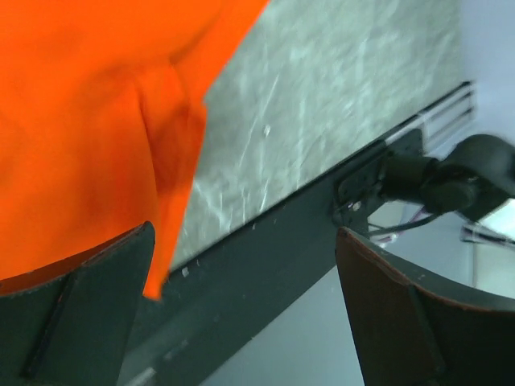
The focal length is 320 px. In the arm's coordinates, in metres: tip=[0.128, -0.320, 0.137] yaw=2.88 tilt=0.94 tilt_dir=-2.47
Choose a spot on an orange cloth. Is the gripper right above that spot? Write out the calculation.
Orange cloth: pixel (106, 80)
Going straight down, the gripper lands at: (157, 199)
Offset right in the image ≈ -0.026 m
Offset up in the image ≈ 0.083 m
Image right, in the arm's axes = (cos(yaw), sin(yaw)) = (cos(2.88), sin(2.88)) = (-0.966, 0.259)
Image up, in the arm's axes = (-sin(yaw), cos(yaw)) = (-0.259, -0.966)
Move = offset right * image right + offset up * image up = -0.026 * (-0.966, 0.259) + 0.083 * (-0.259, -0.966) = (0.004, -0.087) m
Goal = tip + move = (0.128, -0.320) + (0.004, -0.087) = (0.132, -0.407) m
Length of the move = sqrt(0.004^2 + (-0.087)^2) = 0.087 m
Lined up (within 0.02 m)? 0.087 >= 0.02, so no
